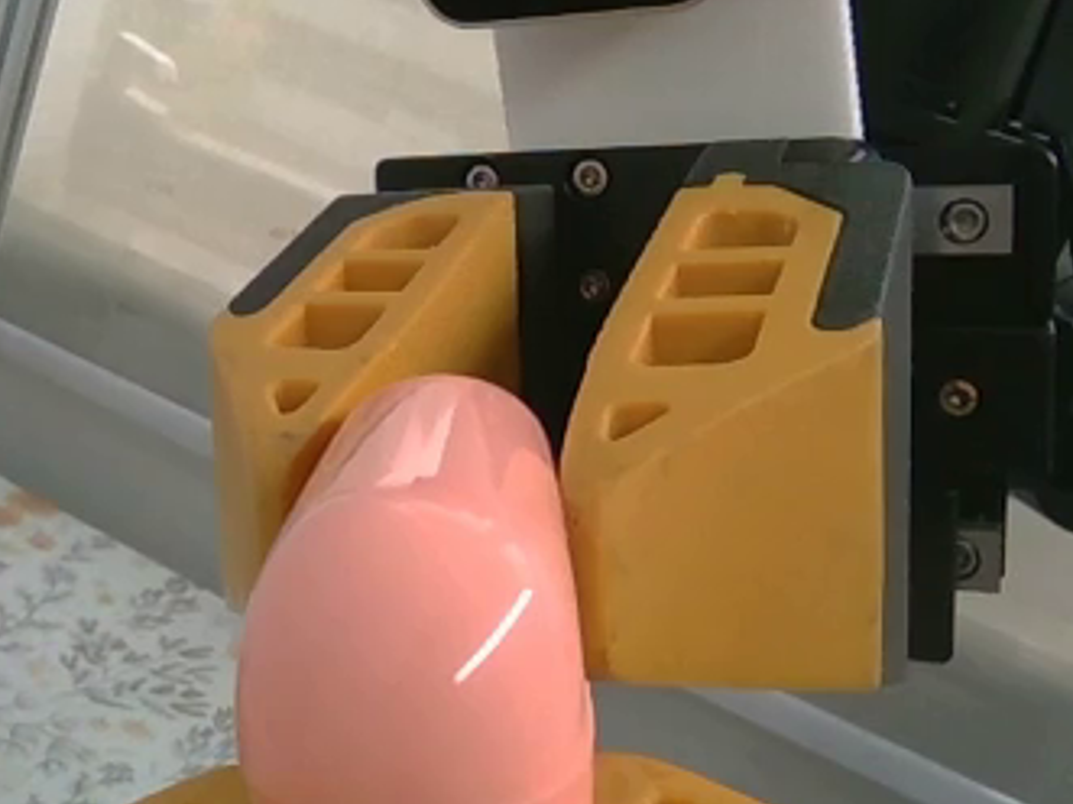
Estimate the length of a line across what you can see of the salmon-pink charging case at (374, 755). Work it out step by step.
True size ~ 2.0 cm
Edges: (242, 758), (592, 751)
Size in the image = sqrt((592 - 242)**2 + (758 - 751)**2) = 350 px
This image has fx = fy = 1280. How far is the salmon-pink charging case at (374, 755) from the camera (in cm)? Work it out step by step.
Distance = focal length * true size / size in the image = 1280 * 2.0 / 350 = 7.3 cm
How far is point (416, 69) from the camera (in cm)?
86.7
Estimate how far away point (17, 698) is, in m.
0.663
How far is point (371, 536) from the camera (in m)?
0.073
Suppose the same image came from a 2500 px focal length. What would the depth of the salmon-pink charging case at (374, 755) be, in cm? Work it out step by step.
Distance = focal length * true size / size in the image = 2500 * 2.0 / 350 = 14.3 cm
